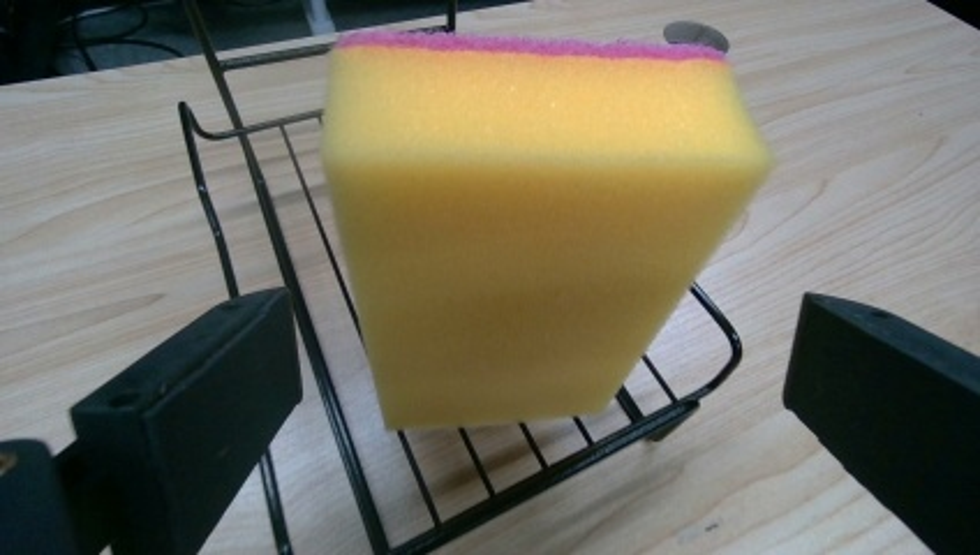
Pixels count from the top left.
Q1. Quick check: width of the sponge?
A1. 6.6 centimetres.

Q2. Is the sponge nearer to the camera than the rack, or the other way round?
A2. The sponge.

